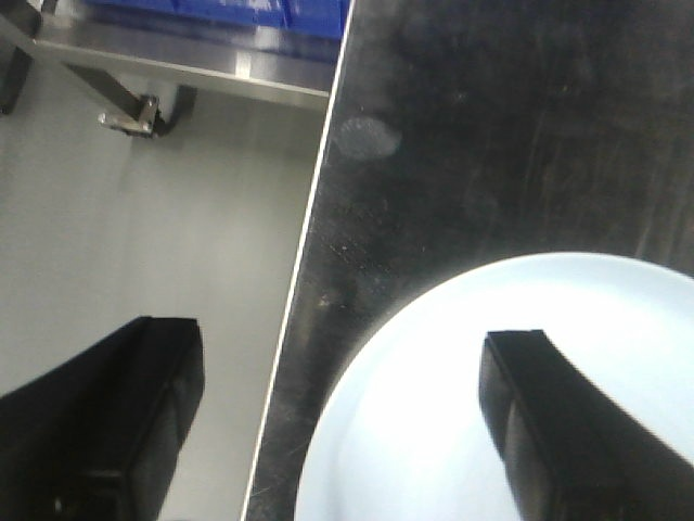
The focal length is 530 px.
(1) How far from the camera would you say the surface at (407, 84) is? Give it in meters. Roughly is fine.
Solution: 0.22
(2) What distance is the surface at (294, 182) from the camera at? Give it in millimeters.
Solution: 1042
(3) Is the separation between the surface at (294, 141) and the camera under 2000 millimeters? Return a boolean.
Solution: True
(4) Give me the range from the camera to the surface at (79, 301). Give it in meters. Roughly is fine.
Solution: 1.03
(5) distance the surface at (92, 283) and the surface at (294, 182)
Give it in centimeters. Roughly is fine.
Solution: 43
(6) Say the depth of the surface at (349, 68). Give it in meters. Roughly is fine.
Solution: 0.22
